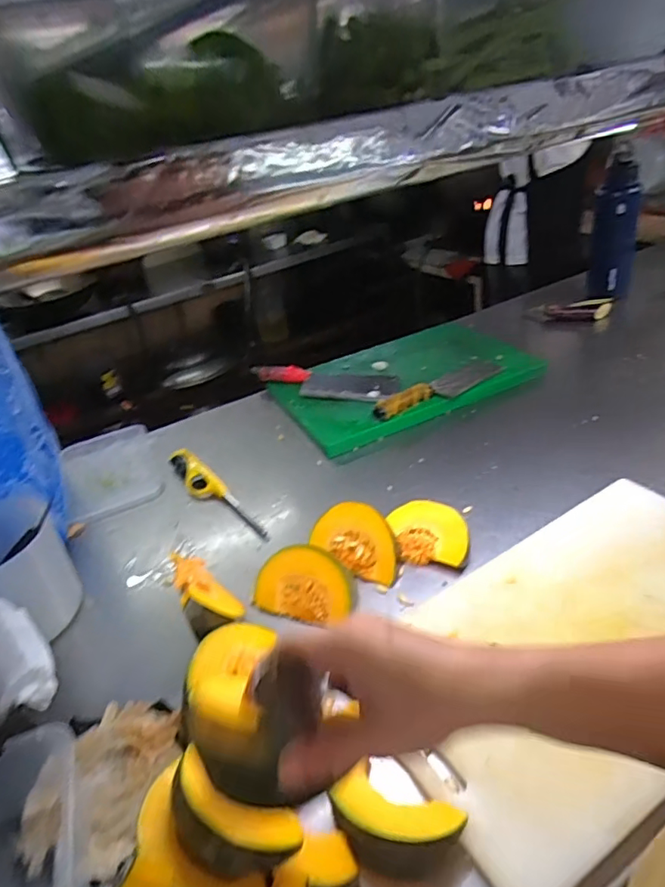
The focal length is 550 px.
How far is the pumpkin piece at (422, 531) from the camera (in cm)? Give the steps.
Edge pixels: (390, 529), (469, 529)
Real size ~ 9.5 cm
Size in the image = 469 - 390 = 79 px
Distance = focal length * real size / size in the image = 550 * 9.5 / 79 = 66.1 cm
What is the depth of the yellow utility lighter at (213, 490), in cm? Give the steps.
Edge pixels: (173, 453), (266, 541)
Real size ~ 19.3 cm
Size in the image = sqrt((266 - 173)**2 + (541 - 453)**2) = 128 px
Distance = focal length * real size / size in the image = 550 * 19.3 / 128 = 82.9 cm
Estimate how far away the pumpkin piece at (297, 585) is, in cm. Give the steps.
Edge pixels: (254, 588), (354, 588)
Real size ~ 11.5 cm
Size in the image = 354 - 254 = 100 px
Distance = focal length * real size / size in the image = 550 * 11.5 / 100 = 63.2 cm
